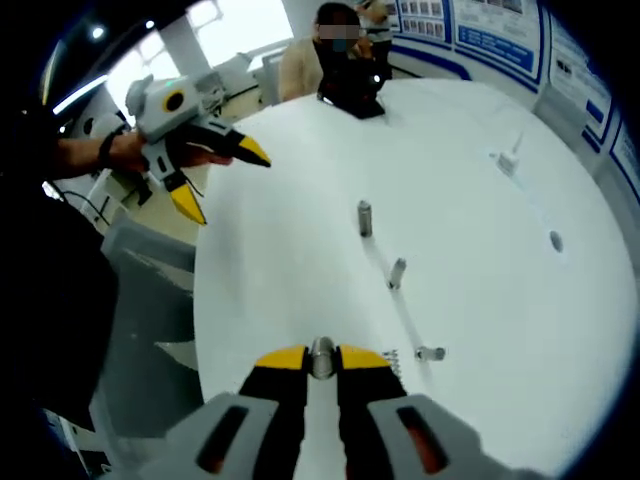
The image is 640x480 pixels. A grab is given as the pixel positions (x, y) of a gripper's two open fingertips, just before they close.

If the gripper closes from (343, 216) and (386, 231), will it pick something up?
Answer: Yes

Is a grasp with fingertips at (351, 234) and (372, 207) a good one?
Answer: Yes

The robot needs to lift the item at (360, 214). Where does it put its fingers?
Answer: [[354, 208], [376, 235]]

